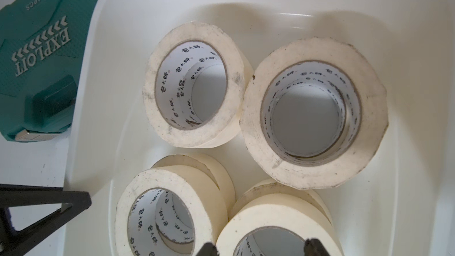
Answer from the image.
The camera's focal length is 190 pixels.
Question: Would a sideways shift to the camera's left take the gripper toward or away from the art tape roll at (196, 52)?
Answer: toward

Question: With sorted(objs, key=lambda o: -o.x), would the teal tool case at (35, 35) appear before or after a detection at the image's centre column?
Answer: after

